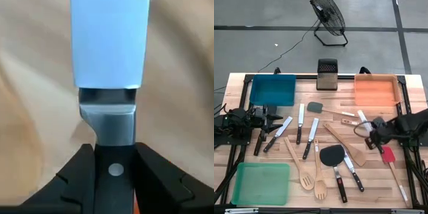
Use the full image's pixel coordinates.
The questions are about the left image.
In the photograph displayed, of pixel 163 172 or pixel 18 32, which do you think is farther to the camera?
pixel 18 32

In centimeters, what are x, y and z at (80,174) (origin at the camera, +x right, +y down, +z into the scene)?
(-0.8, 2.1, 7.4)

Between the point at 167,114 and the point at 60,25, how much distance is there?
0.357 ft

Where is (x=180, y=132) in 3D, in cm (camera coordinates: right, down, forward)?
(5.6, 2.0, 18.9)

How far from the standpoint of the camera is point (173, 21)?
0.179 meters

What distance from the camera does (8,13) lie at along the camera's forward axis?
0.190m

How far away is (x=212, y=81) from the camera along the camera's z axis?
0.182 metres

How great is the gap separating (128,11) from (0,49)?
151mm

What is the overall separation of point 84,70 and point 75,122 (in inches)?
4.65

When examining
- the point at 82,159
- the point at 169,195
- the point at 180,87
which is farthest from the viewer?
the point at 180,87

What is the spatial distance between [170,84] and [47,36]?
104mm

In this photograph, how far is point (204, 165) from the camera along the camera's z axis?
19.0 cm

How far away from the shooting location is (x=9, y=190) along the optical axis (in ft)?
0.671

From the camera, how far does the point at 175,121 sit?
0.188 m

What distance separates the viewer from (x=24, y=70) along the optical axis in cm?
19.4

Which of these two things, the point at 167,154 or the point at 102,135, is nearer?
the point at 102,135

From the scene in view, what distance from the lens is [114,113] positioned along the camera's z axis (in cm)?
8.6
